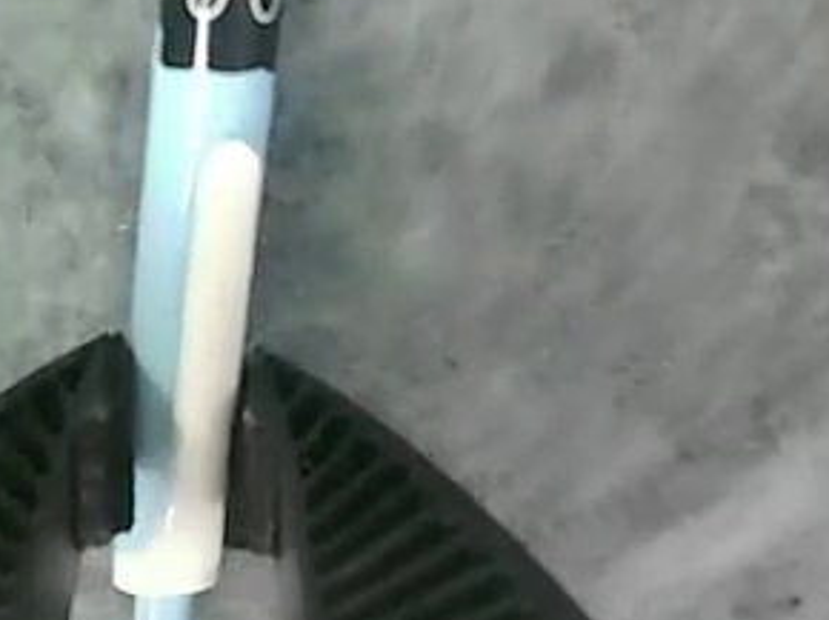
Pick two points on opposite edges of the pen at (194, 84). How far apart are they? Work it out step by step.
True size: about 1.1 cm
Opposite edges: (150, 79), (272, 93)
Apparent size = sqrt((272 - 150)^2 + (93 - 79)^2) = 123 px
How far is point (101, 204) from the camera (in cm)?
12.3
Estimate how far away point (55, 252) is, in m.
0.125
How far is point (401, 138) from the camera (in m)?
0.121
